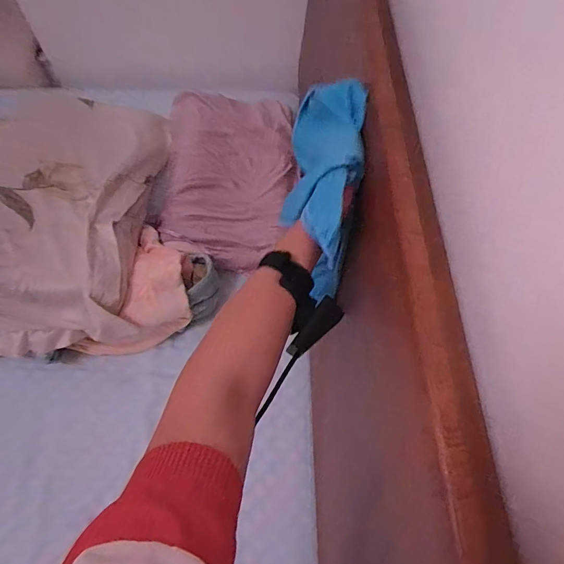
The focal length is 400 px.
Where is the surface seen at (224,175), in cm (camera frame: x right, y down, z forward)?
(-15.8, -29.1, 109.7)

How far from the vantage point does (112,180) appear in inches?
41.26

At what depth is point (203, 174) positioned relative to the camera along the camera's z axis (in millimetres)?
1086

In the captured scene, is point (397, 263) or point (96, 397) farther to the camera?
point (96, 397)

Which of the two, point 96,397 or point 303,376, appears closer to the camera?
point 303,376

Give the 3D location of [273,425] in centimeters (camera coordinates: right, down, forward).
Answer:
(-1.7, 28.3, 78.8)

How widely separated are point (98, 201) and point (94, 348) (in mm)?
374

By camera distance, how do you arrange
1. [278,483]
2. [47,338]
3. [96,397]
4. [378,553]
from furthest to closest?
[96,397] → [47,338] → [278,483] → [378,553]

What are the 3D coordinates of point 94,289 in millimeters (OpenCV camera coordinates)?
(-370, 14, 788)

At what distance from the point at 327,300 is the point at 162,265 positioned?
0.54 metres

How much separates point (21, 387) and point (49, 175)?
49.2 cm

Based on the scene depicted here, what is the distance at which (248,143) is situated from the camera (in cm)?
110.7

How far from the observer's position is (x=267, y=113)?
1118 mm

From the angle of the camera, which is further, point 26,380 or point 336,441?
point 26,380

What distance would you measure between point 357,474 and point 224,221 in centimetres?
60.9

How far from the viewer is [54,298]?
32.24 inches

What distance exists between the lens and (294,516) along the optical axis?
0.72 meters

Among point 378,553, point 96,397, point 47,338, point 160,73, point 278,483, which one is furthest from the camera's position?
point 160,73

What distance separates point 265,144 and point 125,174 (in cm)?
40.8

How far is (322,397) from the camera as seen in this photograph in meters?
0.79

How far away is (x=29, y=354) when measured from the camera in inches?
34.12

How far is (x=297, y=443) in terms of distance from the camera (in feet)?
2.55

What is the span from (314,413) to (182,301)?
35.0cm
